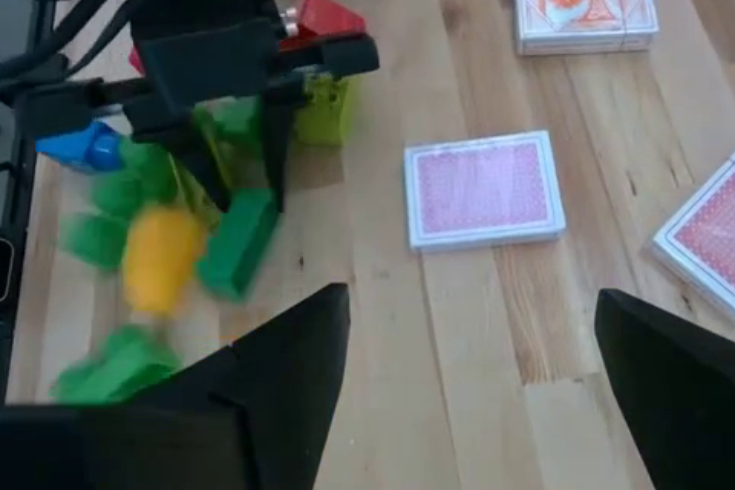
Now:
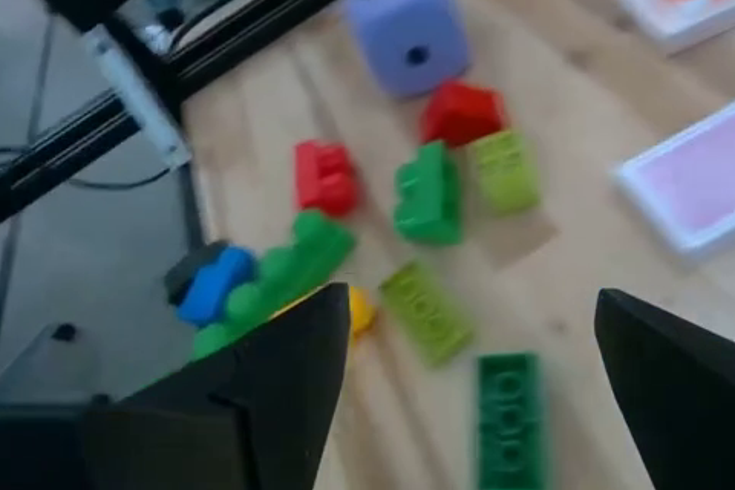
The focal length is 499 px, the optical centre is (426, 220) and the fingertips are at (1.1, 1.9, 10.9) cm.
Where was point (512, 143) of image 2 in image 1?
[342, 86]
